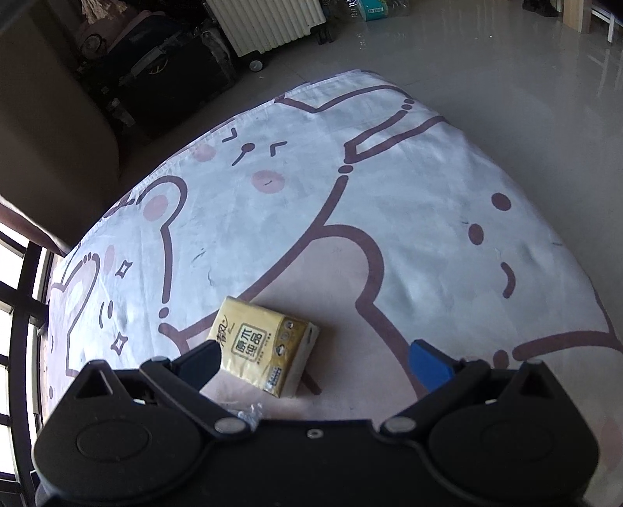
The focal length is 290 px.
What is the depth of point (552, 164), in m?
0.382
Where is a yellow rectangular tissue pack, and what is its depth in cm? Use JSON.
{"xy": [264, 345], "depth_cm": 18.2}
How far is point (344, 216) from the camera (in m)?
0.240
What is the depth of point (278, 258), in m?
0.241
